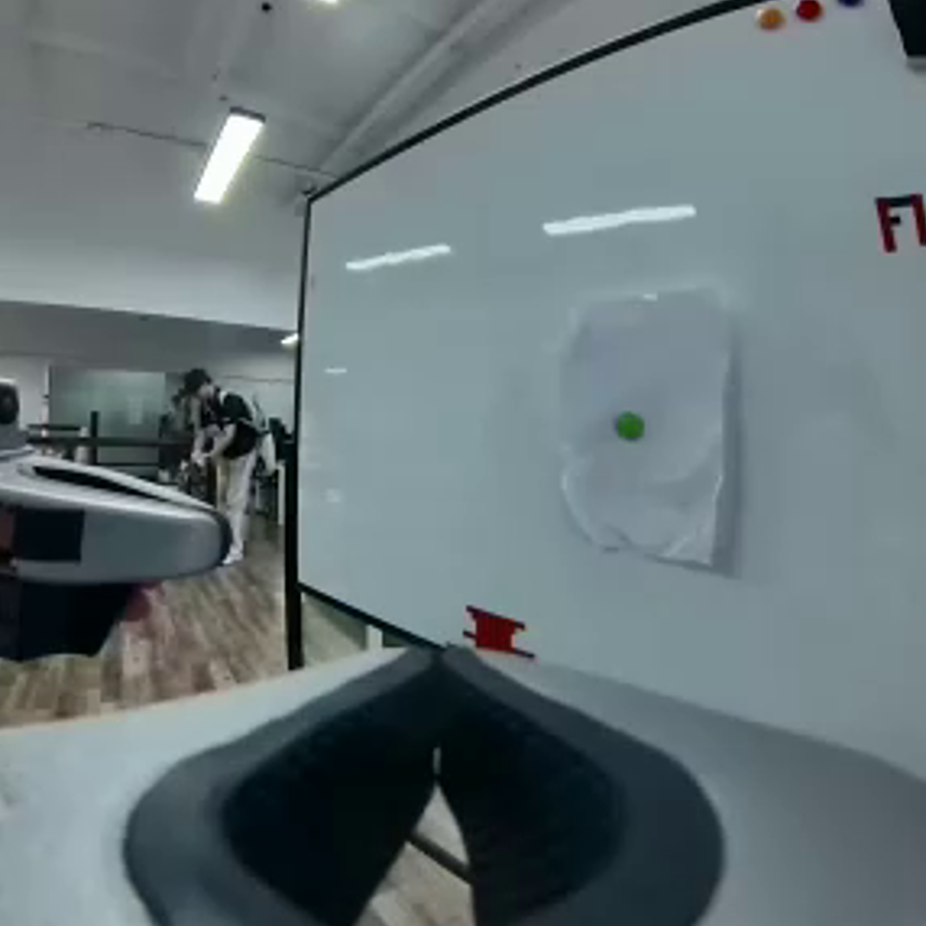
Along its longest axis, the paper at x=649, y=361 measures 29.5 cm.
